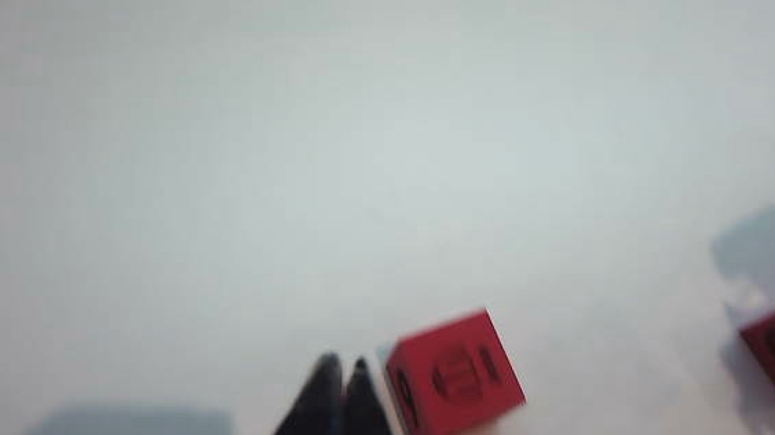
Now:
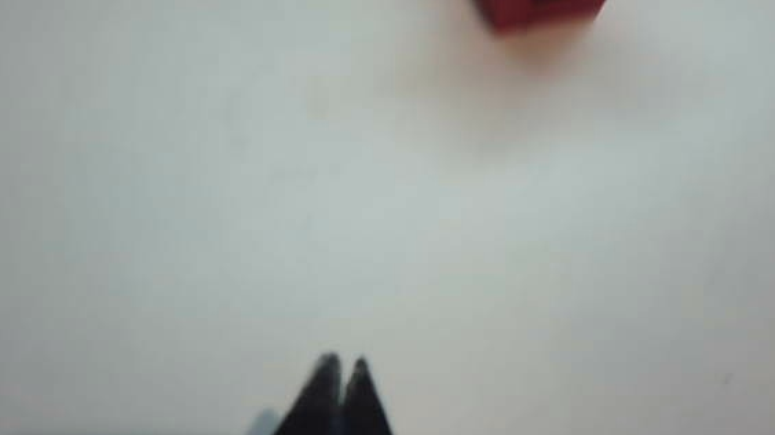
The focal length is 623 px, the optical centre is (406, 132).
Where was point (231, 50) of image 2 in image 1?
out of view
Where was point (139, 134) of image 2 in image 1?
out of view
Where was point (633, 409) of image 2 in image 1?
out of view
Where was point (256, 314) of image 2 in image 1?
out of view
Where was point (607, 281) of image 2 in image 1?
out of view
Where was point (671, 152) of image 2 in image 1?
out of view
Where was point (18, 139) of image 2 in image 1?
out of view
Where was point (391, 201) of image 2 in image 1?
out of view
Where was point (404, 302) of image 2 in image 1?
out of view
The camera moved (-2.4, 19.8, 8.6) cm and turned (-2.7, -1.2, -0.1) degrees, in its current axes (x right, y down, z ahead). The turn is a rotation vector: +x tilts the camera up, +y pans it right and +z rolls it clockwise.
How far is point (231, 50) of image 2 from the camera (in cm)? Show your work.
In image 1: out of view, so can't triangulate
Depth by eye ~ 23.5 cm
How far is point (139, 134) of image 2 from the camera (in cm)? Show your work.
In image 1: out of view, so can't triangulate
Depth by eye ~ 21.2 cm
